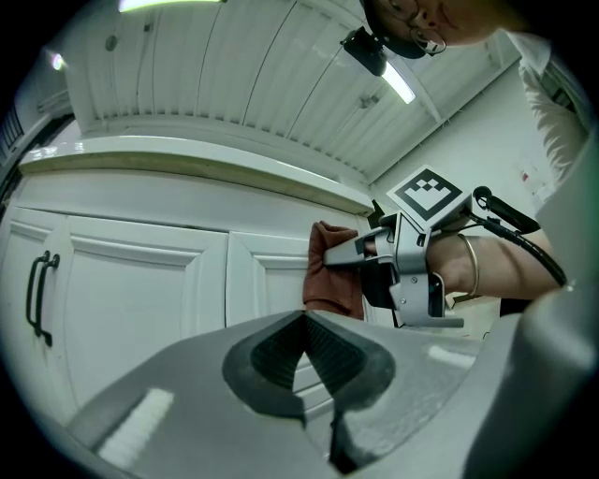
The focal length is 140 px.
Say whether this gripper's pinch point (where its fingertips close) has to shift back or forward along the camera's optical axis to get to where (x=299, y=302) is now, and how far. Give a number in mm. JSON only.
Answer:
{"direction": "forward", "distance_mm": 90}

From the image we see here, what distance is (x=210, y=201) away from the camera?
7.63 inches

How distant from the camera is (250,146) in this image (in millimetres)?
1804

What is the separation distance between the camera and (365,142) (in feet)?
6.79

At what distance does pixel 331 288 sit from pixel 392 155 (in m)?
3.20

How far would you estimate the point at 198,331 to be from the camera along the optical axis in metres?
0.12

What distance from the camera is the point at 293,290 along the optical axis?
8.01 inches

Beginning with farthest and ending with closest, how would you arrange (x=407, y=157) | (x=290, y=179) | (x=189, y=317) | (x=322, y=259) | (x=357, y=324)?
(x=407, y=157) → (x=290, y=179) → (x=322, y=259) → (x=189, y=317) → (x=357, y=324)

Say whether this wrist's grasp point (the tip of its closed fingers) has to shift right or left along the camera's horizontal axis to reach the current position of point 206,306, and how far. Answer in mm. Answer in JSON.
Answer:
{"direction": "left", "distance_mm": 119}

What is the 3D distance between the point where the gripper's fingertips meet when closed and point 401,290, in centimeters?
9.5

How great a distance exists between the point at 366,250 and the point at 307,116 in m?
2.38

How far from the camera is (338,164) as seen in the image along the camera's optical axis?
245.1 centimetres

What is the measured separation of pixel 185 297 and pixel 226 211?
0.13m

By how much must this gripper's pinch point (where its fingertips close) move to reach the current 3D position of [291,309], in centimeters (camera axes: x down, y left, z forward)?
(4.6, 2.0, 8.0)

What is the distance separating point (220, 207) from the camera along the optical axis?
0.20 m

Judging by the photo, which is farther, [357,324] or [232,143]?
[232,143]

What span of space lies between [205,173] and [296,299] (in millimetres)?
251

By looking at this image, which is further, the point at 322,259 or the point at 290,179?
the point at 290,179

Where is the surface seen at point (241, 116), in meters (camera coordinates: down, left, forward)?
(-1.812, 0.865, 1.576)

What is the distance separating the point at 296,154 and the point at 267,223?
2236 mm

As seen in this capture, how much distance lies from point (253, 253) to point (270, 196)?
11.8 cm

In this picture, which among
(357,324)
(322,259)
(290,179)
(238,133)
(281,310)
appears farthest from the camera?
(238,133)

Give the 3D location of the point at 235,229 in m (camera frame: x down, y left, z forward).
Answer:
(-0.016, 0.096, 0.198)

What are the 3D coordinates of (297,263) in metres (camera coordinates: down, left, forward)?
(0.036, 0.005, 0.218)

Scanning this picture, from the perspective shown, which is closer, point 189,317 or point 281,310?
point 189,317

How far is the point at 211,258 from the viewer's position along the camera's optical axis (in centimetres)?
16.4

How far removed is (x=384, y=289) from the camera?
0.16m
